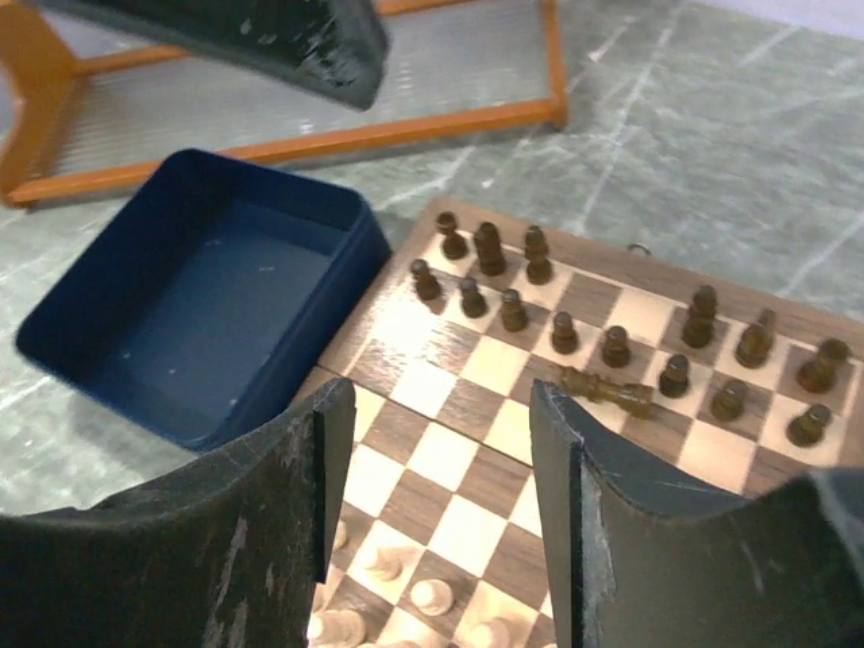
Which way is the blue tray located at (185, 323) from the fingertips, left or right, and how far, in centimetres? 20cm to the left
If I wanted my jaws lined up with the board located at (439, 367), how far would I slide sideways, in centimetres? 1cm to the left
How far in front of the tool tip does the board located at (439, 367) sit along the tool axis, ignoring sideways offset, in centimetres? around 11cm
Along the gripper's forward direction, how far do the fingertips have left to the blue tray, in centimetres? around 19cm
